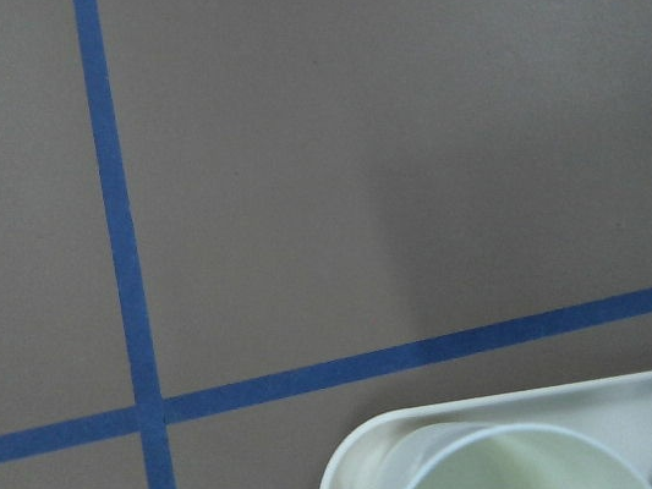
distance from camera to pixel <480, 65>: 25 centimeters
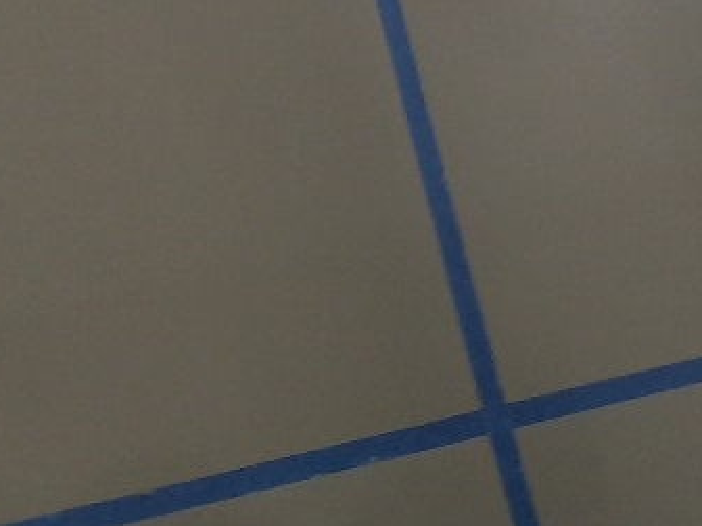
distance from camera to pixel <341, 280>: 39 centimeters
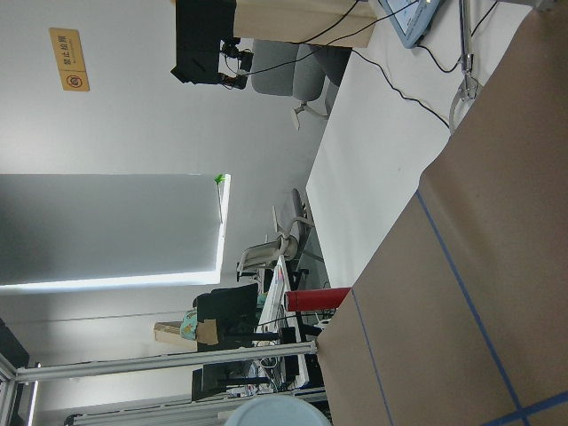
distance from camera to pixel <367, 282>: 100 centimeters
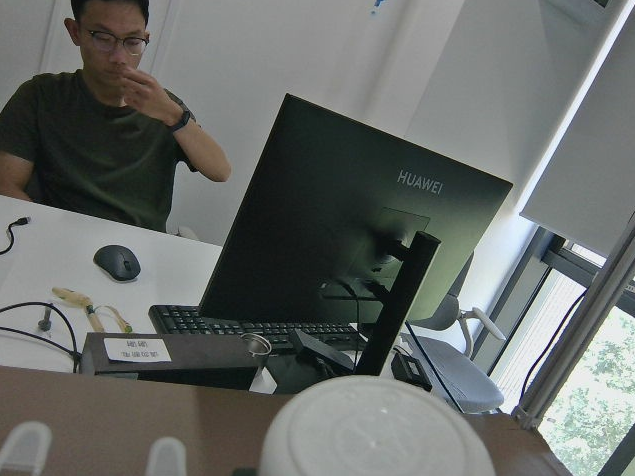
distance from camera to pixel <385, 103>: 206 centimeters
